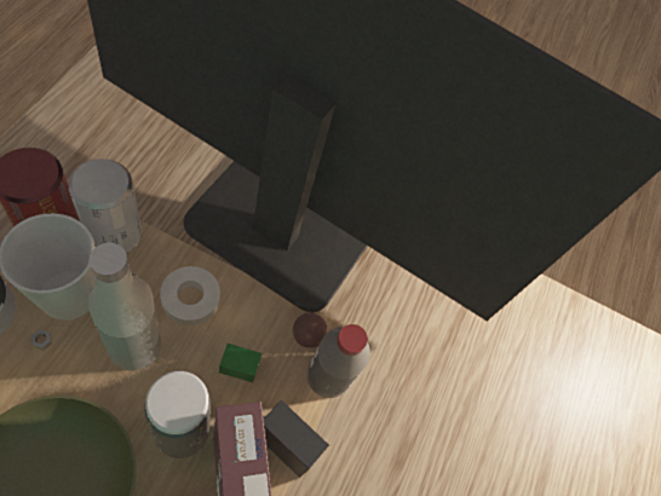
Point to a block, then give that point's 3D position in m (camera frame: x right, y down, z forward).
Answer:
(240,362), at (-0.103, 0.131, 0.708)

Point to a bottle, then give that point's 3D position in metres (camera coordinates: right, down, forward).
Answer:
(338, 361), at (0.008, 0.118, 0.643)

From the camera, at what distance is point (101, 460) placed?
0.66 metres

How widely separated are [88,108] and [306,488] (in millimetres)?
583

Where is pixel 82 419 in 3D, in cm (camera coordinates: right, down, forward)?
(-26.4, 18.3, 66.2)

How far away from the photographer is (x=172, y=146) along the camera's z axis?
85.9cm

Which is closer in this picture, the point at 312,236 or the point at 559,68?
the point at 559,68

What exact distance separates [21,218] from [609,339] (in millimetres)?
761

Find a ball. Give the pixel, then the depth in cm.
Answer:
(309,329), 72.8 cm

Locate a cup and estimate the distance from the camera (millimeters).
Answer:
(50, 264), 722 millimeters

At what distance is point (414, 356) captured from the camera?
0.78 m

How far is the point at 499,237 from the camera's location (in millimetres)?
600

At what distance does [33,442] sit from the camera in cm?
65.3

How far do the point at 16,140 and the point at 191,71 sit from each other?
30.6 centimetres

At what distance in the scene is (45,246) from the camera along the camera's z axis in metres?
0.69

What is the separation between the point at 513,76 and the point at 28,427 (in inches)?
23.02

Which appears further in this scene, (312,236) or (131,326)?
(312,236)

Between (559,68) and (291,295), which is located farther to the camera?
(291,295)

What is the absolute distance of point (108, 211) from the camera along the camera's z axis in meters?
0.67

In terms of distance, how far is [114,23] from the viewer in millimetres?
683

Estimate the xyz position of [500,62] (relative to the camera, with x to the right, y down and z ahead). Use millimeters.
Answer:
(125, -137, 454)
